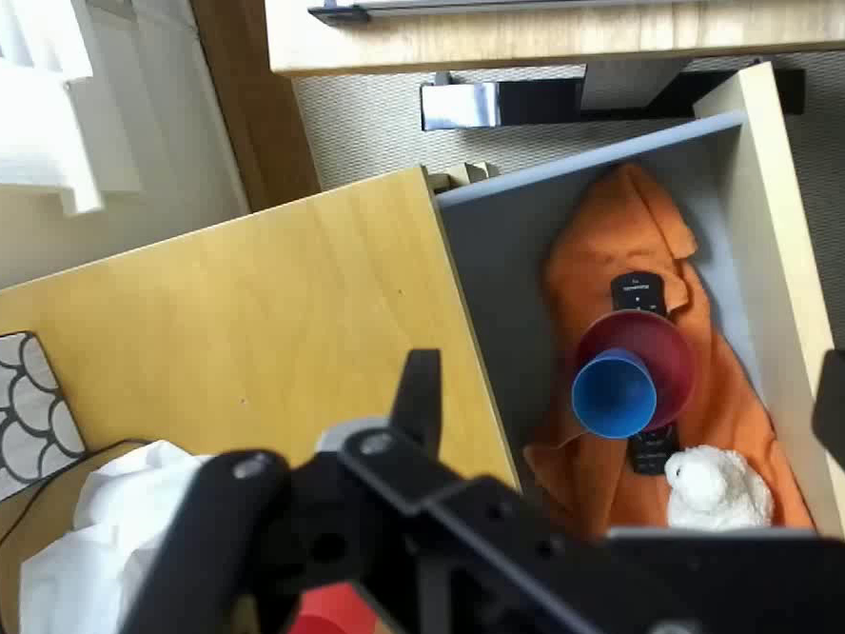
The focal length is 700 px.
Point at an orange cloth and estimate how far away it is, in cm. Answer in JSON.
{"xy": [603, 249], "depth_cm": 71.2}
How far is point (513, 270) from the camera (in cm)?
76.2
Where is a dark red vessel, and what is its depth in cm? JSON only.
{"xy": [678, 365], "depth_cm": 68.8}
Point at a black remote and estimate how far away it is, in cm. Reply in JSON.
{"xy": [638, 289], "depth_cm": 71.1}
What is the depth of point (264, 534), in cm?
9.6
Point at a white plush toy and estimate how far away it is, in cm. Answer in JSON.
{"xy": [717, 490], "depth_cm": 66.7}
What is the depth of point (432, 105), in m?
1.133
